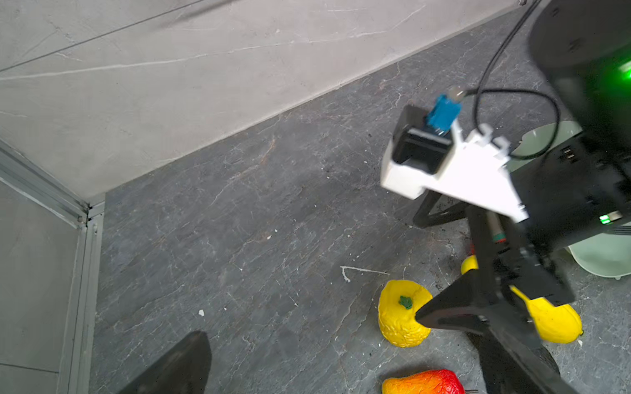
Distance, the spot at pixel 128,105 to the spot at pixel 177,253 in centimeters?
About 27.4cm.
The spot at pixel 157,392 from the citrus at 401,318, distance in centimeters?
About 25.8cm.
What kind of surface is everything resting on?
Everything is on a dark grey, marble-patterned surface with lighter veins.
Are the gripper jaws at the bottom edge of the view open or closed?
Open
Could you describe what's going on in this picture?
A dark robot arm with a white mount and a blue-plugged cable reaches in from the right over a grey, marble-look surface. Below and around it are bright yellow and red-orange items that look like fruit or vegetables, and there is something pale green behind the arm. A lighter grey panel runs along the top.
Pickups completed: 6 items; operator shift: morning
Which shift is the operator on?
The morning shift
